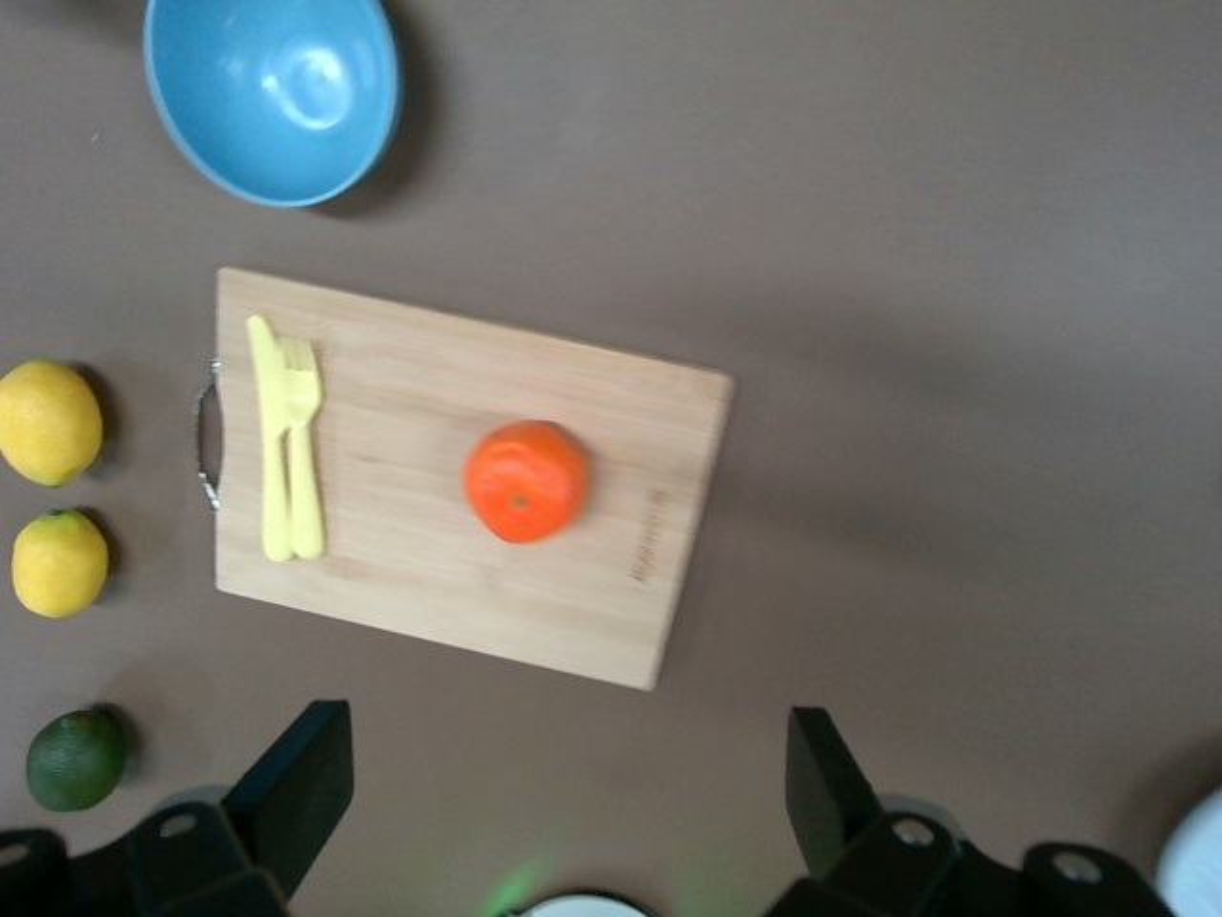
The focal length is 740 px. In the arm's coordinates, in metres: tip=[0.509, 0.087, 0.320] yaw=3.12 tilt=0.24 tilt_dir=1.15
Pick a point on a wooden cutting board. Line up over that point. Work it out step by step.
Wooden cutting board: pixel (417, 381)
Spot straight below the gripper: (648, 409)
Gap right in the picture: about -0.148 m
Gap up in the picture: about 0.018 m
Picture right, in the arm's axes = (cos(yaw), sin(yaw)) = (cos(3.12), sin(3.12)) = (-1.000, 0.022)
Picture up, in the arm's axes = (-sin(yaw), cos(yaw)) = (-0.022, -1.000)
Move = gap right * picture right + gap up * picture up = -0.148 * (-1.000, 0.022) + 0.018 * (-0.022, -1.000) = (0.148, -0.021) m
Target = tip + move = (0.509, 0.087) + (0.148, -0.021) = (0.657, 0.066) m
Length of the move = sqrt(0.148^2 + (-0.021)^2) = 0.149 m
Lined up already (within 0.02 m)? 0.149 >= 0.02, so no
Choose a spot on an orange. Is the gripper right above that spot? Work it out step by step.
Orange: pixel (527, 469)
Spot straight below the gripper: (648, 409)
Gap right in the picture: about -0.068 m
Gap up in the picture: about -0.023 m
Picture right, in the arm's axes = (cos(yaw), sin(yaw)) = (cos(3.12), sin(3.12)) = (-1.000, 0.022)
Picture up, in the arm's axes = (-sin(yaw), cos(yaw)) = (-0.022, -1.000)
Move = gap right * picture right + gap up * picture up = -0.068 * (-1.000, 0.022) + (-0.023) * (-0.022, -1.000) = (0.069, 0.022) m
Target = tip + move = (0.509, 0.087) + (0.069, 0.022) = (0.578, 0.109) m
Length of the move = sqrt(0.069^2 + 0.022^2) = 0.072 m
Lined up (within 0.02 m)? 0.072 >= 0.02, so no
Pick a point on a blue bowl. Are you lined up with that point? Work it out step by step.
Blue bowl: pixel (273, 90)
Spot straight below the gripper: (648, 409)
Gap right in the picture: about -0.213 m
Gap up in the picture: about 0.188 m
Picture right, in the arm's axes = (cos(yaw), sin(yaw)) = (cos(3.12), sin(3.12)) = (-1.000, 0.022)
Picture up, in the arm's axes = (-sin(yaw), cos(yaw)) = (-0.022, -1.000)
Move = gap right * picture right + gap up * picture up = -0.213 * (-1.000, 0.022) + 0.188 * (-0.022, -1.000) = (0.209, -0.193) m
Target = tip + move = (0.509, 0.087) + (0.209, -0.193) = (0.718, -0.106) m
Length of the move = sqrt(0.209^2 + (-0.193)^2) = 0.284 m
Lined up (within 0.02 m)? 0.284 >= 0.02, so no
